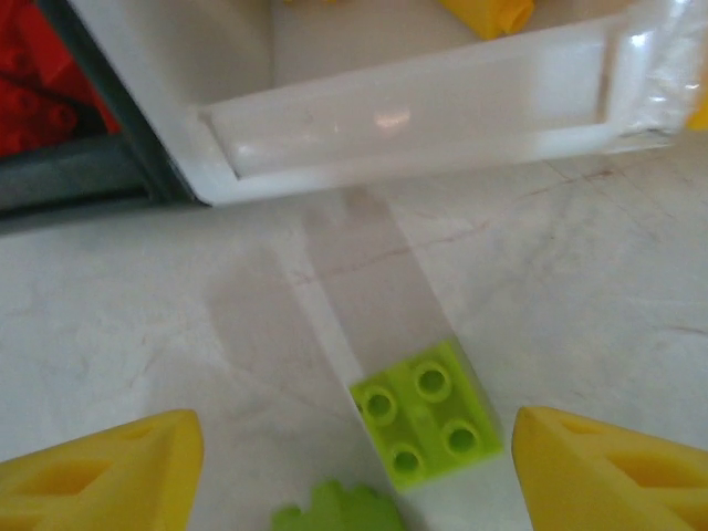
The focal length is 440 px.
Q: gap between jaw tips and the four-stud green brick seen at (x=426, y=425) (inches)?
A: 1.2 in
